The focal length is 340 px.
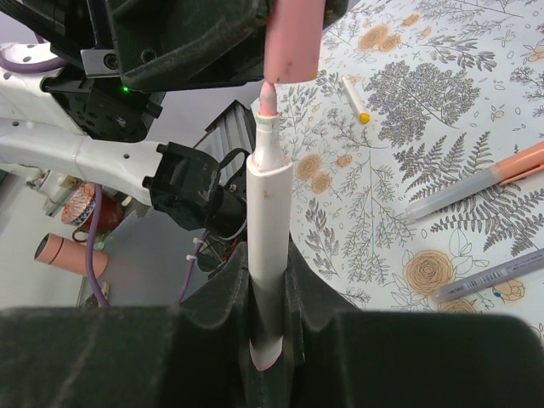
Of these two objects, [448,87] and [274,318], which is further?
[448,87]

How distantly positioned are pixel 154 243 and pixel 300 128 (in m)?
0.367

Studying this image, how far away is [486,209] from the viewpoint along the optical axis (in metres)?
0.270

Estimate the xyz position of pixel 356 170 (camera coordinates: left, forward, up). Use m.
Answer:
(-0.097, 0.384, 0.043)

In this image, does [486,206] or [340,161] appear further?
[340,161]

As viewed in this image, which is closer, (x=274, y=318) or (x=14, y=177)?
(x=274, y=318)

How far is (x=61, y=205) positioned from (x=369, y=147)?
1236 mm

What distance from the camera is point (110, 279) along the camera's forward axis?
719 mm

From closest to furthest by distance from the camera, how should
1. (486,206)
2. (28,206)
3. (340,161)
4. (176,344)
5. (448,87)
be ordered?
(176,344)
(486,206)
(448,87)
(340,161)
(28,206)

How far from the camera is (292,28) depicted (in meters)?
0.067

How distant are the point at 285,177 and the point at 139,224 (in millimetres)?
729

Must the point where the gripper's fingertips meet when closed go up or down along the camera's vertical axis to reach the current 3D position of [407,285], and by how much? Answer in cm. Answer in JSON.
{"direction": "down", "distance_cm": 4.7}

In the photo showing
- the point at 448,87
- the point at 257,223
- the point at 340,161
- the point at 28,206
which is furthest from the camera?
the point at 28,206

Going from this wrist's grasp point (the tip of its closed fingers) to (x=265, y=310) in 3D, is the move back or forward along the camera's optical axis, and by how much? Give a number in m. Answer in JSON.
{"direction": "back", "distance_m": 0.042}

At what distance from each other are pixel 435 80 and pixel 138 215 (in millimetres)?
656

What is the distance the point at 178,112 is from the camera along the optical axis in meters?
0.677

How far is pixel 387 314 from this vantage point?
0.034 m

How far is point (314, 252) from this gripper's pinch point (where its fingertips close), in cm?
22.9

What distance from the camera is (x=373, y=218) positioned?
1.111ft

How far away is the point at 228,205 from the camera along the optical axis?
0.436 m

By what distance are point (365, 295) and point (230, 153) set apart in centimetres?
34.3

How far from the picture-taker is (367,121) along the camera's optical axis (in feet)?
1.339

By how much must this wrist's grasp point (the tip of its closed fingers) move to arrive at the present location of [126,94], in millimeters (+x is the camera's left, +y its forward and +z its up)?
(102, 85, 99)

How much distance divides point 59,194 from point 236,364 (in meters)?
1.351

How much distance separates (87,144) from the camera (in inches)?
14.45

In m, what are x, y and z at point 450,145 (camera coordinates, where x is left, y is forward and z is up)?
(-0.171, 0.318, 0.060)

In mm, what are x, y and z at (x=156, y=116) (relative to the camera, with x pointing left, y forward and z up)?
(90, 261, 72)
